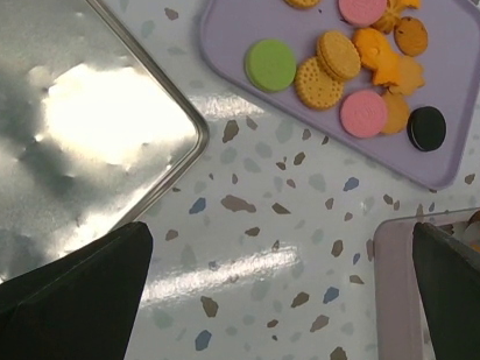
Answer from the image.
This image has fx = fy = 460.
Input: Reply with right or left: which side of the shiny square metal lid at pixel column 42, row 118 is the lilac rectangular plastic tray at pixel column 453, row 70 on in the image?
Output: right
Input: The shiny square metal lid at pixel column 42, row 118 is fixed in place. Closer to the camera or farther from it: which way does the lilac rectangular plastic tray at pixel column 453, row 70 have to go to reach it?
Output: closer
